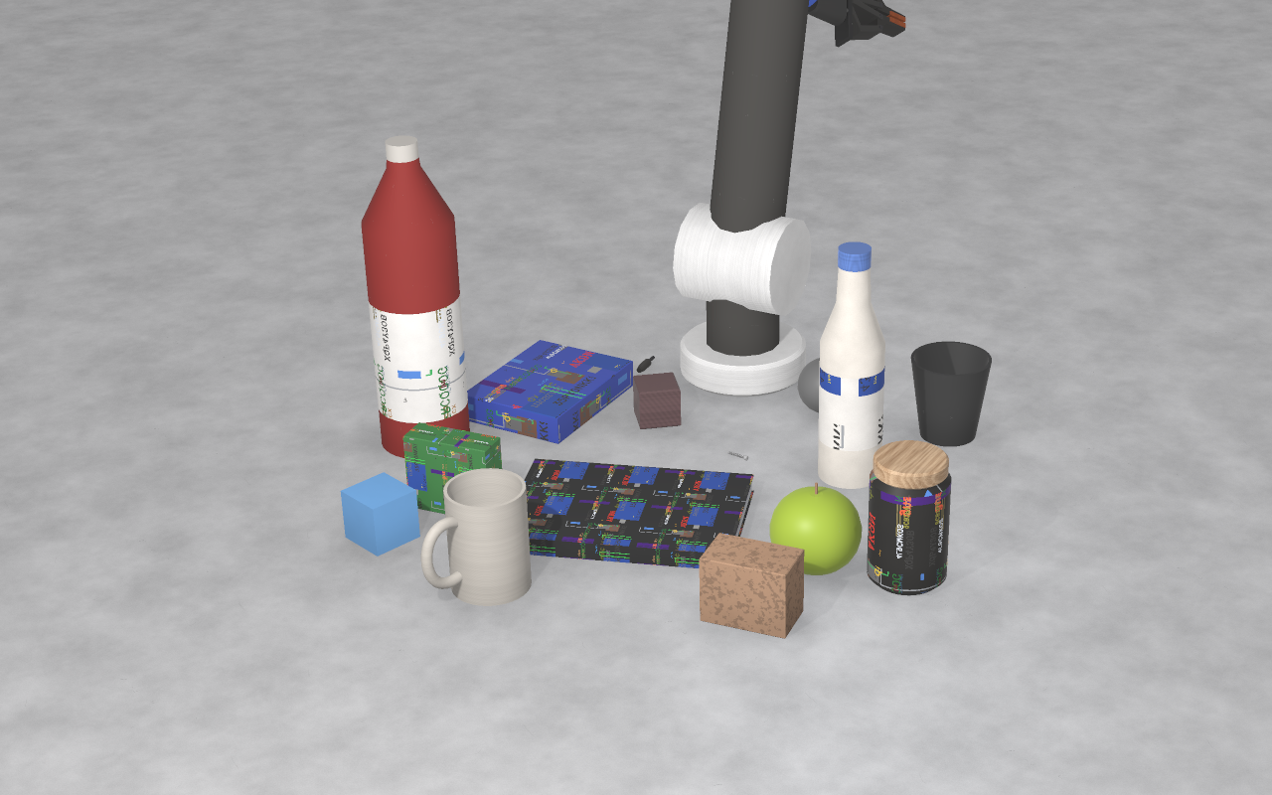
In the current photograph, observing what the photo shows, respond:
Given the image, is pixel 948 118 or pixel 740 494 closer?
pixel 740 494

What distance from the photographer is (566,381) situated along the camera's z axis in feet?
6.724

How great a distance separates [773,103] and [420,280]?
397 mm

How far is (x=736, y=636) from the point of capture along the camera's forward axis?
5.503 feet

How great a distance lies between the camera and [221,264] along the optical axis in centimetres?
242.5

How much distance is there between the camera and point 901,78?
299.9 centimetres

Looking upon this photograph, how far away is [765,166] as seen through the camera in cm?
201.1

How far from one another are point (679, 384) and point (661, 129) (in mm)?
803

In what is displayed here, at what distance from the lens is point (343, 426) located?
2.037 metres

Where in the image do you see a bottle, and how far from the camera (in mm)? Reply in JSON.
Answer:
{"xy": [851, 377], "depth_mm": 1843}

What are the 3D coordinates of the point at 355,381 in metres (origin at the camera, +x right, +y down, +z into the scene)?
(-0.296, -0.017, 2.130)

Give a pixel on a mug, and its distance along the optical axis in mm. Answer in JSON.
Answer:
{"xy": [483, 538], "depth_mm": 1699}

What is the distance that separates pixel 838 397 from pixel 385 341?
17.03 inches

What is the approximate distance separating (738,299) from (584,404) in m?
0.189

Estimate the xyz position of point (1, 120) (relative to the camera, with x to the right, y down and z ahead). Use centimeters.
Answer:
(-92.1, -40.2, 293.4)

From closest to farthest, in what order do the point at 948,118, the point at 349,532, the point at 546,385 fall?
1. the point at 349,532
2. the point at 546,385
3. the point at 948,118

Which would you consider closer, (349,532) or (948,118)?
(349,532)

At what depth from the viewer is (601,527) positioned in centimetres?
180.8

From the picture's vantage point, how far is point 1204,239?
7.912 ft
